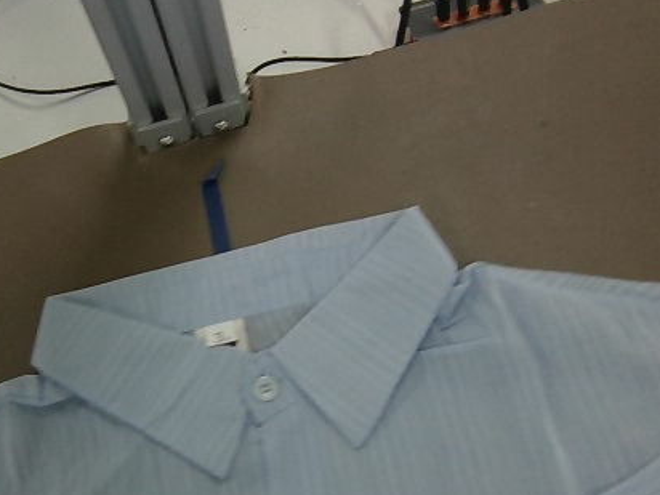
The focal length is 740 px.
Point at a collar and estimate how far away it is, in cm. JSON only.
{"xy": [372, 277], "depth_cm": 38.1}
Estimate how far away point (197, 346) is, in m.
0.381
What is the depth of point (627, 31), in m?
0.420
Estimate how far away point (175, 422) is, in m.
0.366
